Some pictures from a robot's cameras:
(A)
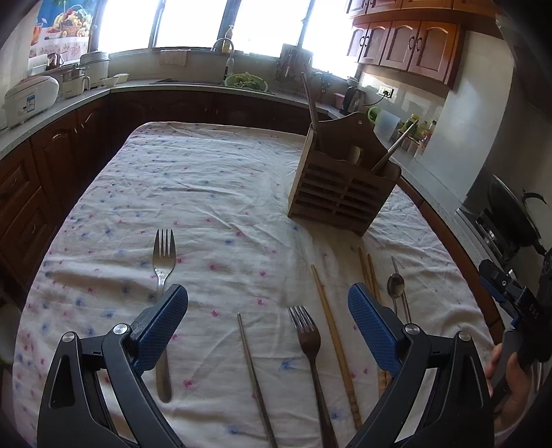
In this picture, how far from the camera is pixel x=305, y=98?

Roughly 55.0 in from the viewpoint.

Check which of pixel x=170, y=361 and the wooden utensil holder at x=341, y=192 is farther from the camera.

The wooden utensil holder at x=341, y=192 is farther.

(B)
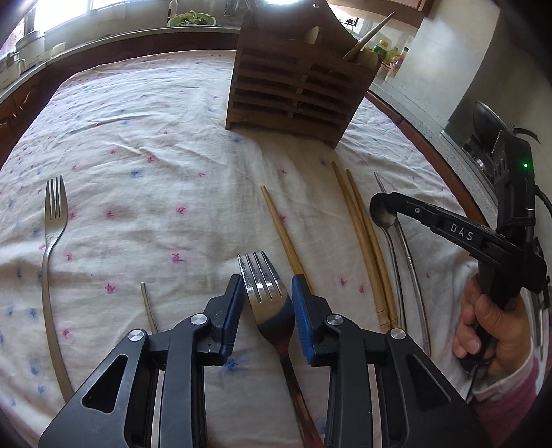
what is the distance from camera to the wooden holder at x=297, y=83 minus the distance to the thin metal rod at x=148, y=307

by 3.0 in

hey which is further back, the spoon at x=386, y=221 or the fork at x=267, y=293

I think the spoon.

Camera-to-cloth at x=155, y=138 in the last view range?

Approximately 7.2 in.

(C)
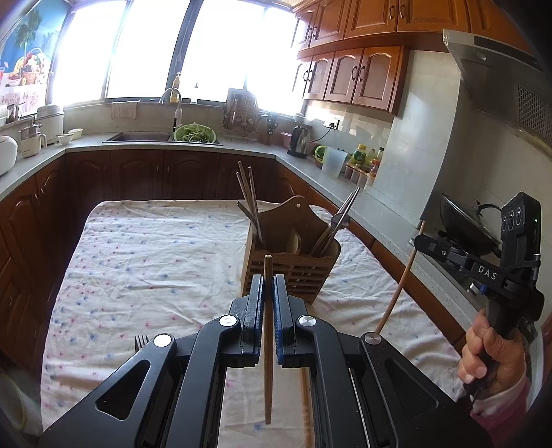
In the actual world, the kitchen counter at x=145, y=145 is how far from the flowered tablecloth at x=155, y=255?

It's about 37.2 in.

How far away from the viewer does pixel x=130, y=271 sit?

About 13.7 in.

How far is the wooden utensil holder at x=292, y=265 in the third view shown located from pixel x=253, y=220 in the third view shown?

approx 3.7 in

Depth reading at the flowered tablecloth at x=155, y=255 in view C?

The flowered tablecloth at x=155, y=255 in view C sits about 16.0 in away.

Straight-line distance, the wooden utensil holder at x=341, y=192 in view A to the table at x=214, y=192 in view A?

Around 7.9 in.

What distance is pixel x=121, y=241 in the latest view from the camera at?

Its depth is about 16.2 in.

